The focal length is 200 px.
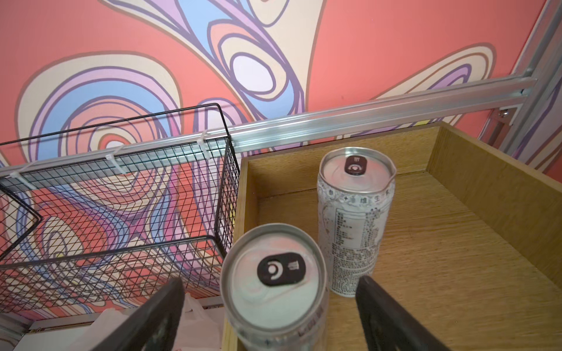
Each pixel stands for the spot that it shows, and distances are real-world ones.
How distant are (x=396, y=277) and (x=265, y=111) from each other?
0.873ft

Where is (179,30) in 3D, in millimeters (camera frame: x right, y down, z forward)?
(-115, -172, 250)

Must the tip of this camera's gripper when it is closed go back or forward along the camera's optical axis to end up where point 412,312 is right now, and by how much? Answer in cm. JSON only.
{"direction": "forward", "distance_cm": 10.3}

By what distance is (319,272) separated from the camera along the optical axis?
3.88 inches

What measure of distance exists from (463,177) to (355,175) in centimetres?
24.5

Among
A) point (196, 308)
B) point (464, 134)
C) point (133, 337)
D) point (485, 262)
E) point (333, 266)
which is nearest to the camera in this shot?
point (133, 337)

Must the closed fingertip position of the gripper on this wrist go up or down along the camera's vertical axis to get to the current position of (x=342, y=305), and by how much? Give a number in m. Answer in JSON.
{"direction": "down", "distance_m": 0.080}

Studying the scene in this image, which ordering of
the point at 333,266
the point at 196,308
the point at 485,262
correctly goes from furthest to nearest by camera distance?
1. the point at 196,308
2. the point at 485,262
3. the point at 333,266

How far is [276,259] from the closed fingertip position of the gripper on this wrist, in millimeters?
14

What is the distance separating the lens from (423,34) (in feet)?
0.829

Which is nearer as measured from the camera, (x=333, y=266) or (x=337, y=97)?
(x=333, y=266)

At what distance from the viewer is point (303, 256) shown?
0.105 metres

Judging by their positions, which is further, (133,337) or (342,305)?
(342,305)

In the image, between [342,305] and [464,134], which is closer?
[342,305]

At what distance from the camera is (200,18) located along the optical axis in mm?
244

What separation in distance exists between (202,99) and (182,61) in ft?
0.167

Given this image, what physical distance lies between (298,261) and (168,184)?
0.344 meters

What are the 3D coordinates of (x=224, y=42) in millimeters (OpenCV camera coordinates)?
(-60, -163, 258)

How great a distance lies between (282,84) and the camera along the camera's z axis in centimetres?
28.6

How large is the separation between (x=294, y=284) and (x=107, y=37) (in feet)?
1.125

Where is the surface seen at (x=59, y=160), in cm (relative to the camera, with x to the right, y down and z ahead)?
(-32.2, -2.1, 29.9)

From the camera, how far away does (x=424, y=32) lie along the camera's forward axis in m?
0.251

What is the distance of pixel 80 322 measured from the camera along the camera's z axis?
57.9 centimetres

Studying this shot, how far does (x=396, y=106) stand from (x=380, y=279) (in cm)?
20.9

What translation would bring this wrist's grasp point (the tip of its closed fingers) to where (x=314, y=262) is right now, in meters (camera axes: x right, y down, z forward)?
(0.024, -0.008, 0.008)

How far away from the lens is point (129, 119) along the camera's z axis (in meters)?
0.263

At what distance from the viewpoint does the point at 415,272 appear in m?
0.224
